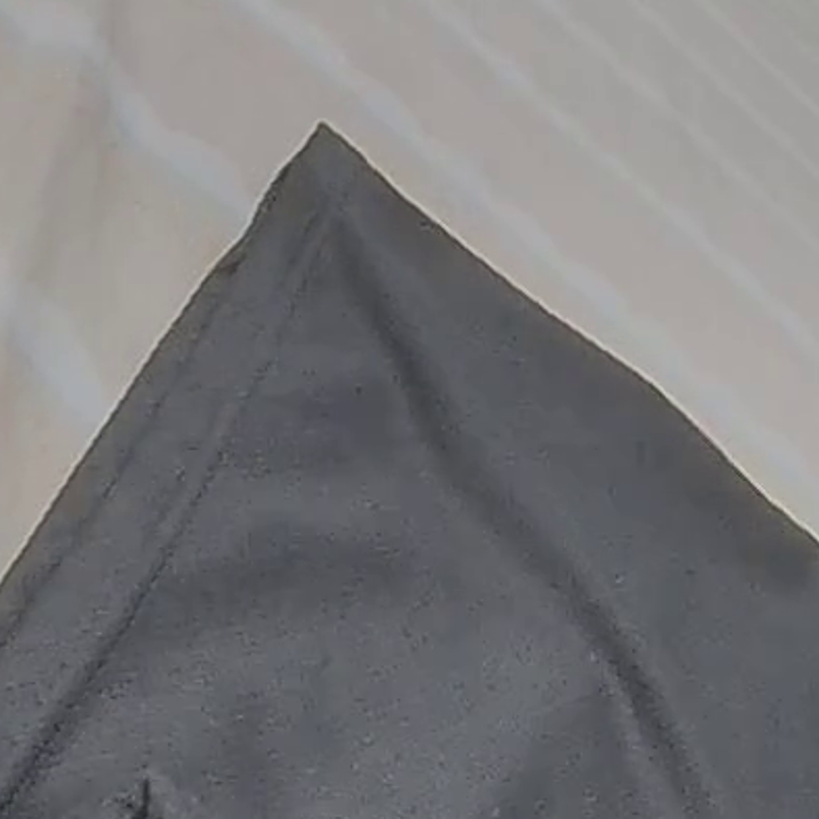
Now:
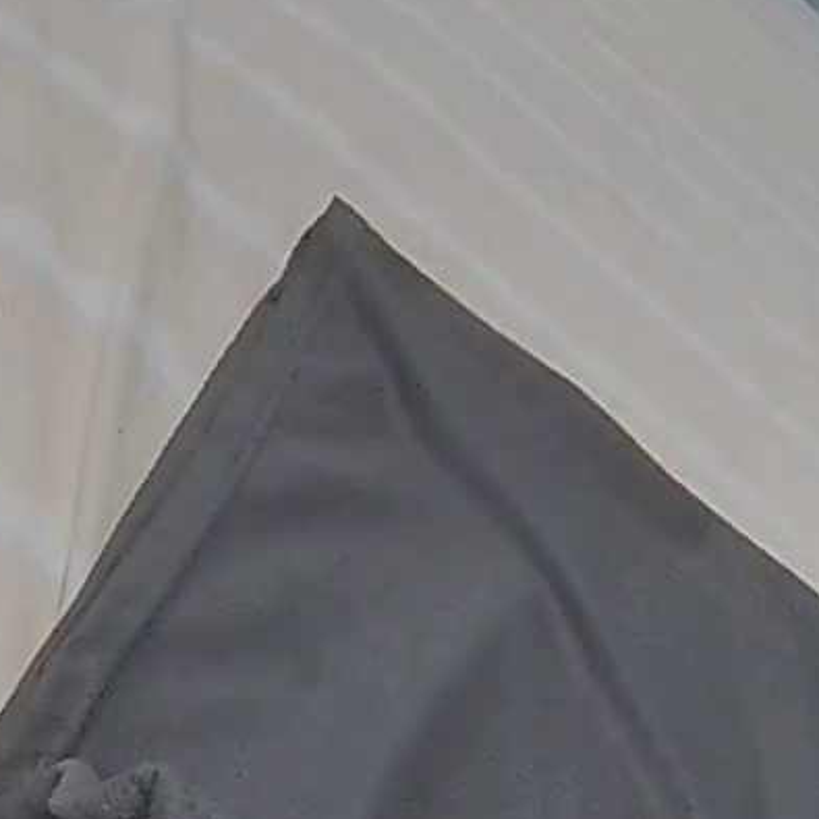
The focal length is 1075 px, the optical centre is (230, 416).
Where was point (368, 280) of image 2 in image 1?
[363, 238]
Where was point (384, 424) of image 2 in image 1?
[385, 446]
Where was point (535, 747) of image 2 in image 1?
out of view
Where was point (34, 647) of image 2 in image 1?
out of view
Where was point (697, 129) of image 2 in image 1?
[760, 54]
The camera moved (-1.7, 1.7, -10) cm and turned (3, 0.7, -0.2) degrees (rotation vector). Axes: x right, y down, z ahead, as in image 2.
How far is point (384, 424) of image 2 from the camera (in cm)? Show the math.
In image 1: (385, 446)
Lens distortion: small
Corrected for the turn = (385, 446) rotated by (-3, -0.7, 0.2) degrees = (372, 503)
Disparity in y = 503 − 424 = 79 px
Pixels from centre = 503 − 416 = 87 px
Depth = (focal length × move down − pixels from centre × move ahead) / disparity = (1075 × 1.7 − 87 × (-10)) / 79 = (1827.5 − (-870)) / 79 = 2697.5 / 79 = 34.1 cm
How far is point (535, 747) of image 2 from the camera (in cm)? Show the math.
In image 1: out of view, so can't triangulate
Depth by eye ≈ 29.2 cm
